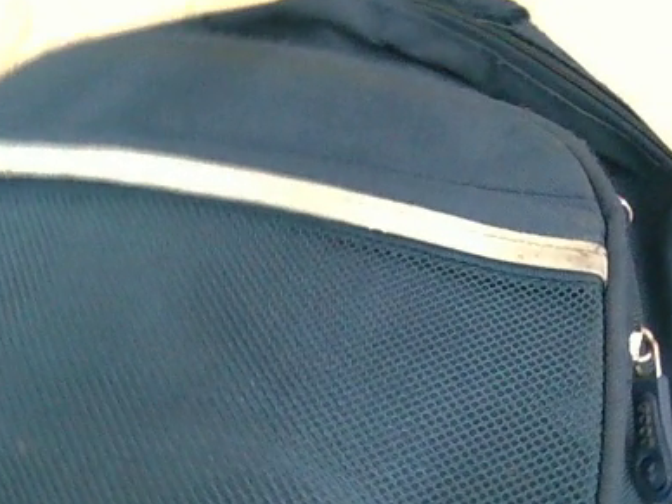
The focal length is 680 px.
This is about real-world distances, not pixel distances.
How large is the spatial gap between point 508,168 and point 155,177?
9.8cm

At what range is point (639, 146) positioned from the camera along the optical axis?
0.221 m

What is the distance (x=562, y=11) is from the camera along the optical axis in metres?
0.335

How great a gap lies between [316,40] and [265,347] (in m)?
0.144

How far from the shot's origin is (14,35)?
417mm

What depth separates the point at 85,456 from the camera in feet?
0.506

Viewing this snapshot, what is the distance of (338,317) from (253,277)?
25 millimetres

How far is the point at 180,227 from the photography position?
184mm

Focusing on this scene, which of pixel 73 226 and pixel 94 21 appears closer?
pixel 73 226

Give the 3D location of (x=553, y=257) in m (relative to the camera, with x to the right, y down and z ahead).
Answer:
(0.056, 0.001, 0.170)

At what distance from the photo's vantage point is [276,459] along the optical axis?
0.483 ft

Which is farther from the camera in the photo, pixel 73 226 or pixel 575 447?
pixel 73 226

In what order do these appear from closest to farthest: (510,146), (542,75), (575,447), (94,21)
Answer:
(575,447)
(510,146)
(542,75)
(94,21)

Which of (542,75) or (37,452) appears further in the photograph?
(542,75)

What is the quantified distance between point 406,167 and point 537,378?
0.222 feet

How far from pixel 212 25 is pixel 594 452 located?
0.209 metres

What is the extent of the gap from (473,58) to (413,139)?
2.91 inches

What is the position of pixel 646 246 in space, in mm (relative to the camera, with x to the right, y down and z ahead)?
(101, -2, 215)

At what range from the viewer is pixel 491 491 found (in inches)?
5.52

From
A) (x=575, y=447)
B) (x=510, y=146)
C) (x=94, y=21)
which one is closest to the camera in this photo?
(x=575, y=447)

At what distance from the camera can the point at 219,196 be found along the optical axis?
0.616ft

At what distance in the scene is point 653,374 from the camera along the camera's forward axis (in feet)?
0.550

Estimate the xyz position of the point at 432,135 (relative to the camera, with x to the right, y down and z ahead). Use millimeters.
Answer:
(27, -32, 191)
